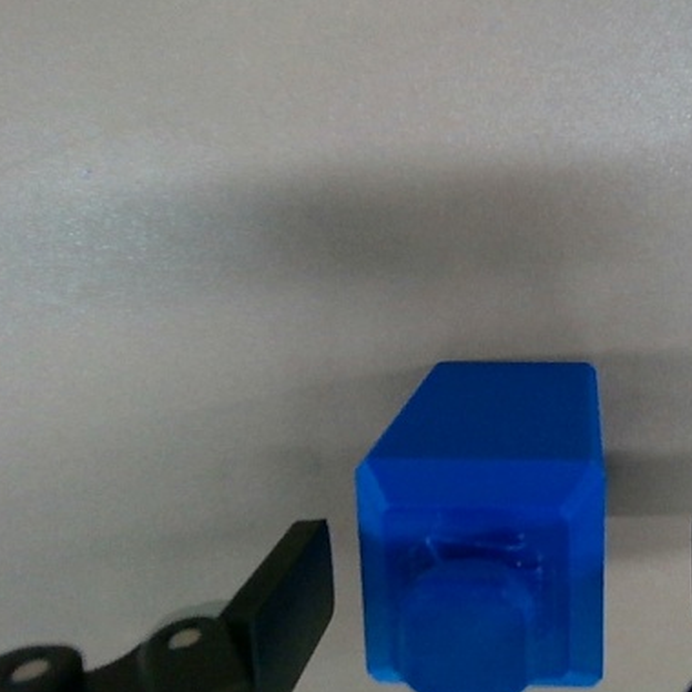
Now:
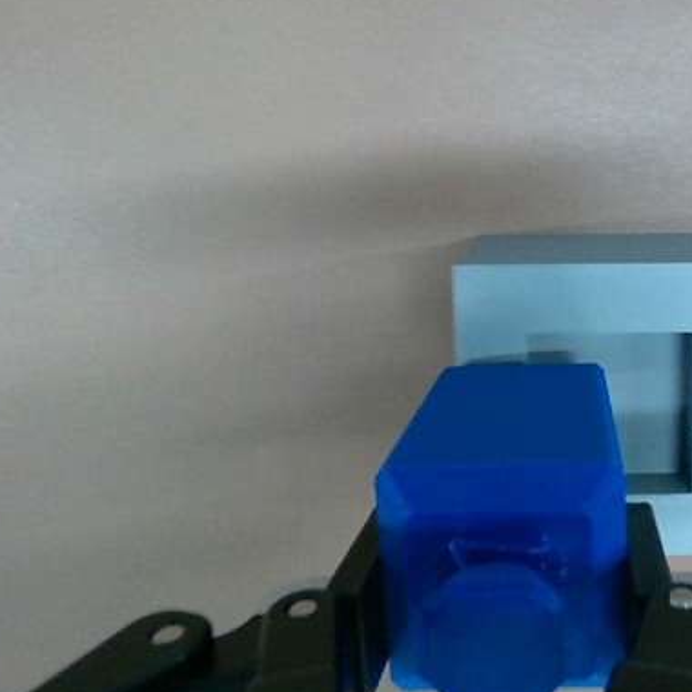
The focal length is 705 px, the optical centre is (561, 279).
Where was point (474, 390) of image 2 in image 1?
moved
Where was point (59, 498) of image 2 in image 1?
hidden
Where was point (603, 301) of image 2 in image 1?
out of view
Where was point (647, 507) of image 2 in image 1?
on the gripper
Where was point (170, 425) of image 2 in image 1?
[659, 430]
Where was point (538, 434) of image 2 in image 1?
moved
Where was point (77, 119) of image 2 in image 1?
out of view
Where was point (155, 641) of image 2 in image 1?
on the gripper
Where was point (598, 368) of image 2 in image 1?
moved
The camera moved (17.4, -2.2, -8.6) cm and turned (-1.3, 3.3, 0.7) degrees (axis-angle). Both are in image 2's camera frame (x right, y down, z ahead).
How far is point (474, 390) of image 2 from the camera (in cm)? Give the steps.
Match in image 1: it moved, so can't triangulate
Depth by eye ≈ 17.8 cm
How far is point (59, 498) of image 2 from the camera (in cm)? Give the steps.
Match in image 1: hidden, so can't triangulate
Depth by eye ≈ 28.4 cm
